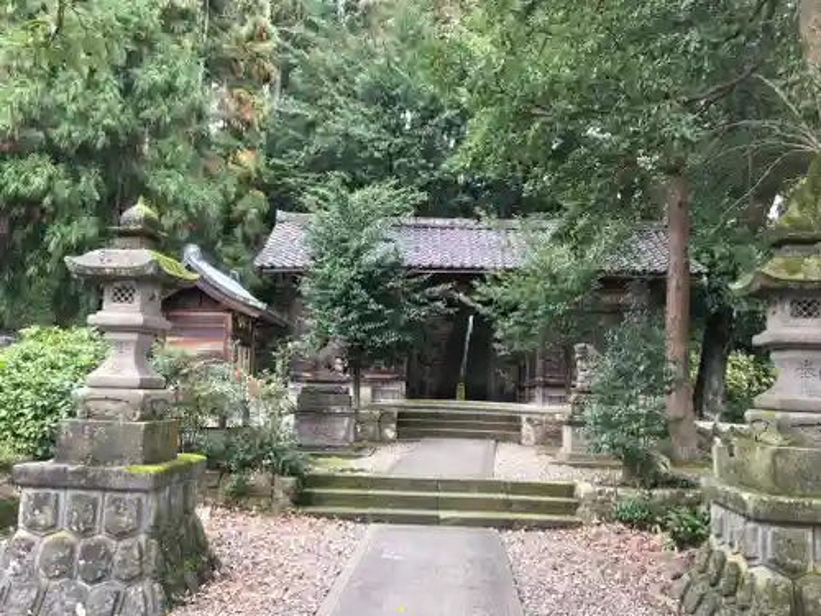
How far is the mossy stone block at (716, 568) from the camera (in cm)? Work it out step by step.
Edges: (720, 550), (712, 585)
Real size: about 24.4 cm
Size in pixels = sqrt((720 - 712)^2 + (585 - 550)^2) = 36 px
Focal length: about 700 px
Distance from the camera = focal length * real size / size in pixels = 700 * 24.4 / 36 = 474.4 cm
